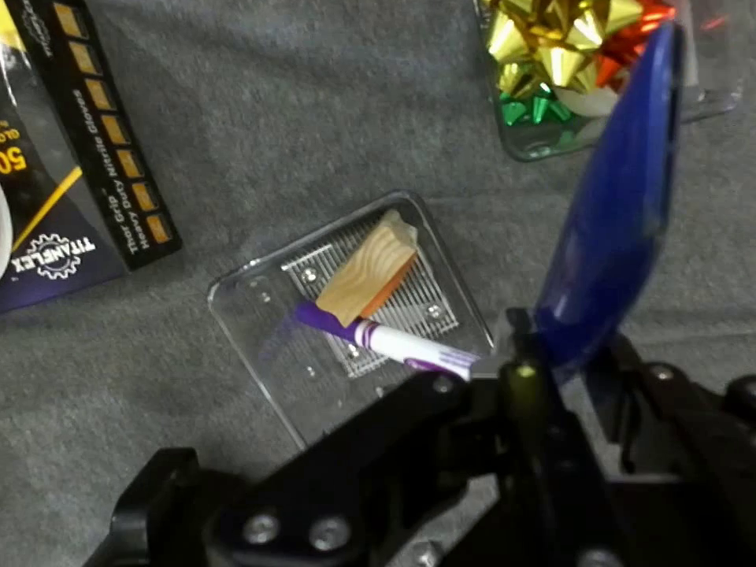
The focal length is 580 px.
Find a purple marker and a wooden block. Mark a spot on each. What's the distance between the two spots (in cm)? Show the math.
Purple marker: at (416, 351), depth ≈ 27.0 cm
Wooden block: at (360, 288), depth ≈ 27.0 cm
Offset in the image plane ≈ 3.9 cm
Depth offset = 27.0 - 27.0 = 0.0 cm
Total distance = √(offset in the image plane² + depth offset²) = √(3.9² + 0.0²) = 3.9 cm
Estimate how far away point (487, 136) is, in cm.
30.4
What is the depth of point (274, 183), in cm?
30.7
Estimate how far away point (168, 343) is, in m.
0.327
